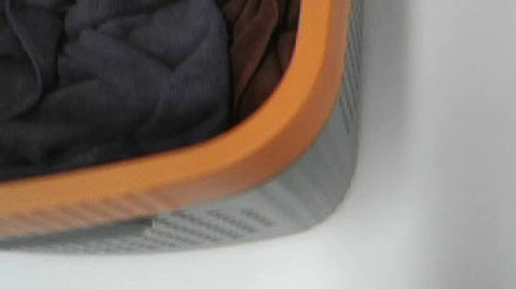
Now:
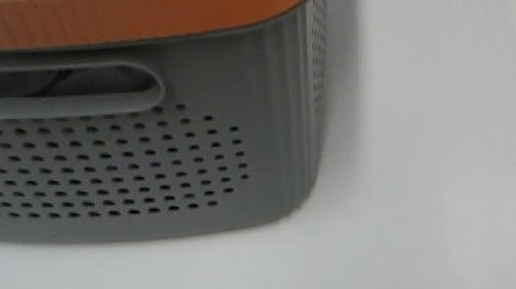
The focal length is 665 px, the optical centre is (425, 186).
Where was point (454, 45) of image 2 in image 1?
out of view
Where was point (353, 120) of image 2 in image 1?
[401, 88]
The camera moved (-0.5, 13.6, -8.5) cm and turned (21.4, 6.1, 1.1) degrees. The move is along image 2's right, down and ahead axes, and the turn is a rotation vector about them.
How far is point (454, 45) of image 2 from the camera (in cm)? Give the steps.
Same point in image 1: out of view, so can't triangulate
Depth by eye ≈ 52.3 cm
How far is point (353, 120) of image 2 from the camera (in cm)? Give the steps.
Same point in image 1: (401, 88)
Lens distortion: small
Corrected for the turn = (401, 88) rotated by (-21.4, -6.1, -1.1) degrees = (328, 341)
Parallax in y = 341 - 120 = 221 px
Pixels from centre = 341 - 186 = 155 px
Depth = (focal length · move down - pixels from centre · move ahead) / parallax = (665 · 13.6 - 155 · (-8.5)) / 221 = (9044 - (-1317.5)) / 221 = 10361.5 / 221 = 46.9 cm
